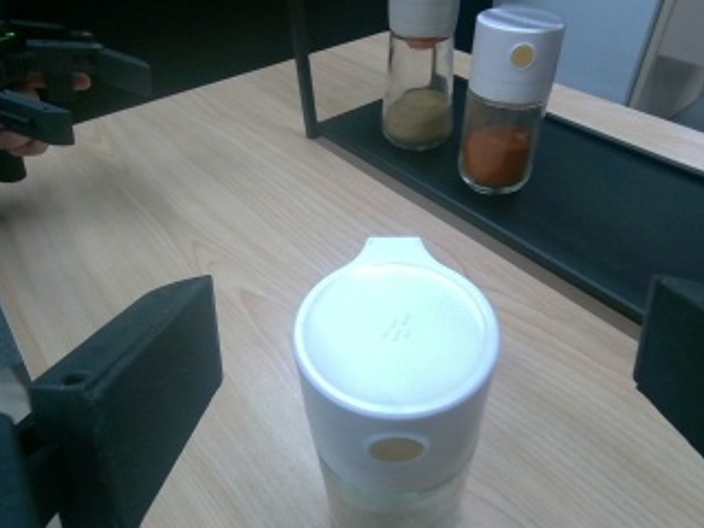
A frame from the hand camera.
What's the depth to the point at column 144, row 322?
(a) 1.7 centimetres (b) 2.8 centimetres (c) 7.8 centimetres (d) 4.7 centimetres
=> (c) 7.8 centimetres
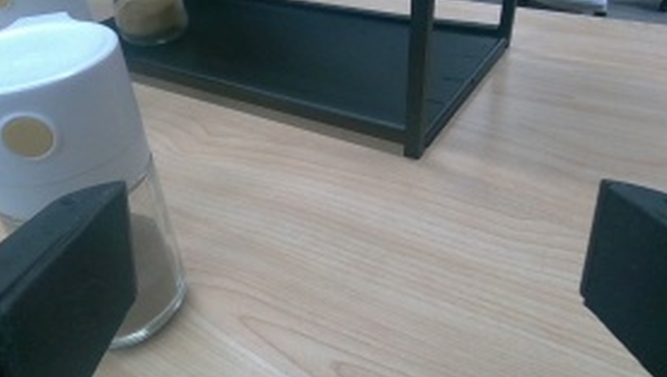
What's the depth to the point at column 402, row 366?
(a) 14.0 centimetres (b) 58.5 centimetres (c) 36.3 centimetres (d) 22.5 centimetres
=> (d) 22.5 centimetres
